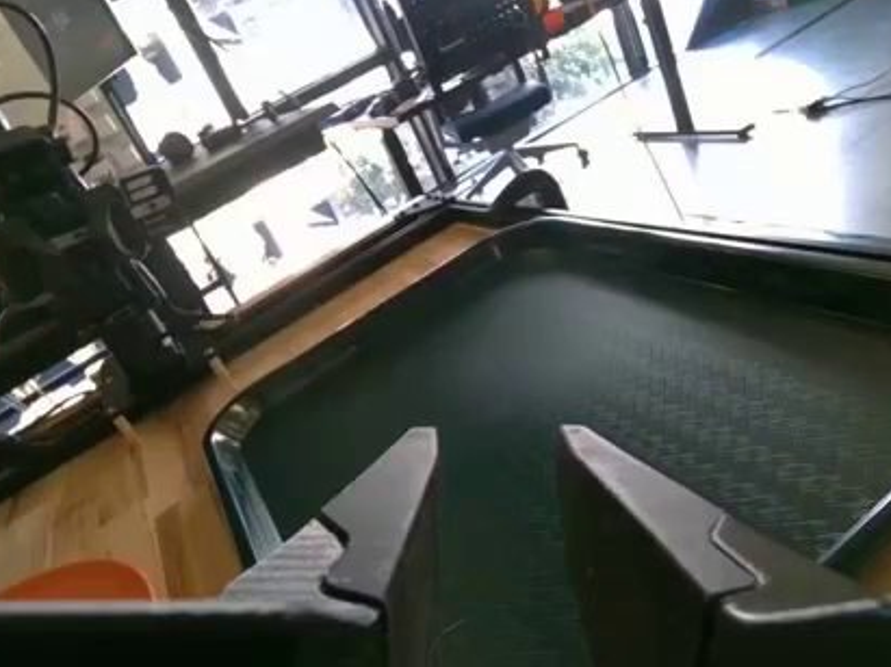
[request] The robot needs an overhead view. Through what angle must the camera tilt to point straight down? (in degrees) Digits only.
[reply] 64
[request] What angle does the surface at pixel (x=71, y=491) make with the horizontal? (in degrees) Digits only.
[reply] 0
